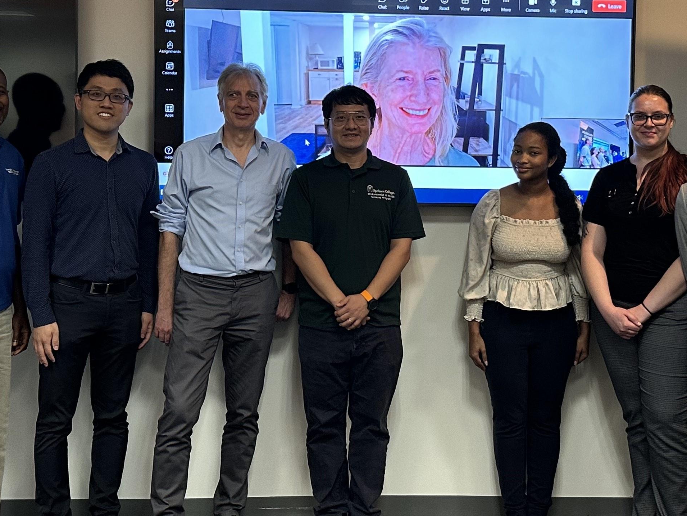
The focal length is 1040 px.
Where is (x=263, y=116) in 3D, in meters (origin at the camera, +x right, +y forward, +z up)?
(-0.30, 3.95, 0.54)

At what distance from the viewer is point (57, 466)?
3.81m

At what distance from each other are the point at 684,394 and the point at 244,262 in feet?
5.14

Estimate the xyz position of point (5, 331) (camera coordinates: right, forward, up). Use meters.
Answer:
(-1.13, 3.65, -0.24)

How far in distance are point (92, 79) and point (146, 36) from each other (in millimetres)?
488

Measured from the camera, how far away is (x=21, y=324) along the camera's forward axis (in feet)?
12.4

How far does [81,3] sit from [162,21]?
1.12ft

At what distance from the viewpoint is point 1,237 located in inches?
139

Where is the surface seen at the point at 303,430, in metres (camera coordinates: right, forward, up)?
(-0.15, 4.17, -0.66)

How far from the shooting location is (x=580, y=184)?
393 centimetres

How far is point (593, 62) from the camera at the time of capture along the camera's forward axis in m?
3.90

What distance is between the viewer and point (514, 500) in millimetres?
3897

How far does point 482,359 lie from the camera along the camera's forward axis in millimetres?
3906

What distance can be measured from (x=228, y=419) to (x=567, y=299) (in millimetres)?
1301

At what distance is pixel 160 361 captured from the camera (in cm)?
412

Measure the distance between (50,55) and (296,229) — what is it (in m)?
1.16

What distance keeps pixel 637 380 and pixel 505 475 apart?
2.03ft

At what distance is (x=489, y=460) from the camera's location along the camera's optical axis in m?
4.15
